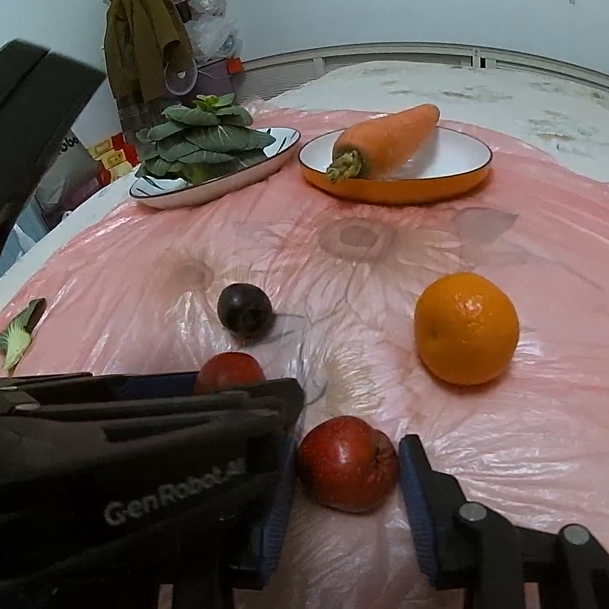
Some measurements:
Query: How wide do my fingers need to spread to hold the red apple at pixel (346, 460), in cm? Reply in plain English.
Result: roughly 3.2 cm
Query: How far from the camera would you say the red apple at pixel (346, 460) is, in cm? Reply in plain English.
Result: That's 10.0 cm.
